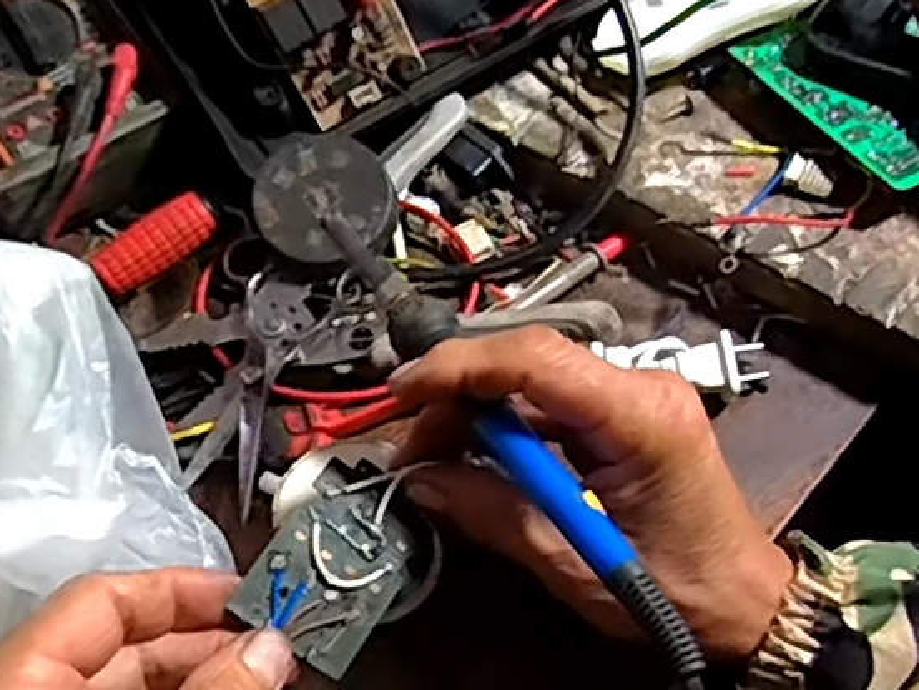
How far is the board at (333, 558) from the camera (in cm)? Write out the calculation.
Edges: (389, 476), (284, 636)
Actual size ~ 6.0 cm
Size in pixels = sqrt((389 - 284)**2 + (636 - 476)**2) = 191 px
Focal length ~ 960 px
Distance from the camera = focal length * actual size / size in pixels = 960 * 6.0 / 191 = 30.2 cm
